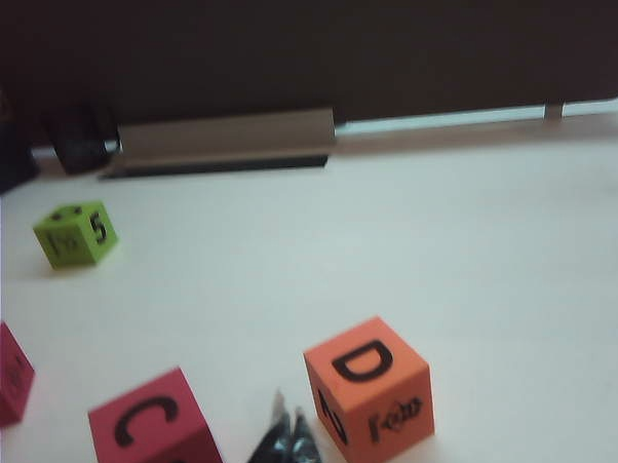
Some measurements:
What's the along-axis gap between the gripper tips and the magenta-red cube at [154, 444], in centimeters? 7.8cm more.
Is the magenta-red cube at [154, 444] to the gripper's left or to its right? Left, no doubt.
